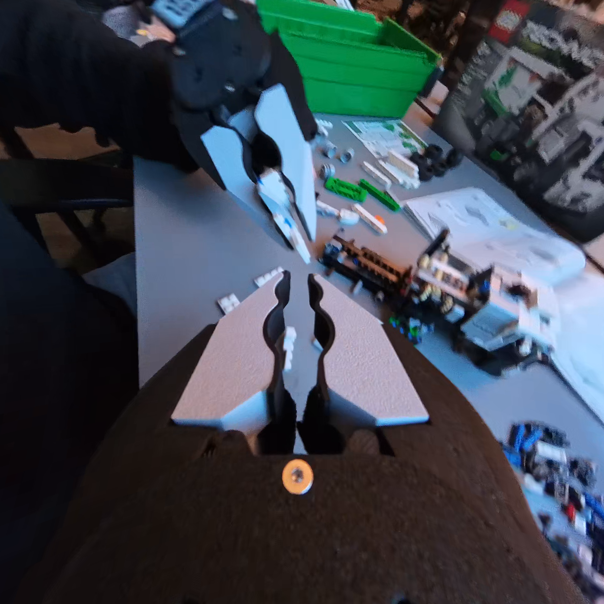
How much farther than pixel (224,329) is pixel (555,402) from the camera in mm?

Pixel (555,402) sits 142 millimeters further back.

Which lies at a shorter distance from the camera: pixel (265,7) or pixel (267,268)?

It's pixel (267,268).

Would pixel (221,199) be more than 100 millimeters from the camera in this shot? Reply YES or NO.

YES.

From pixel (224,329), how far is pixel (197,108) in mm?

Approximately 172 millimeters.

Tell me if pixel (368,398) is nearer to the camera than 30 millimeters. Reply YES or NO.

NO.

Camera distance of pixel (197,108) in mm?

175 millimeters.

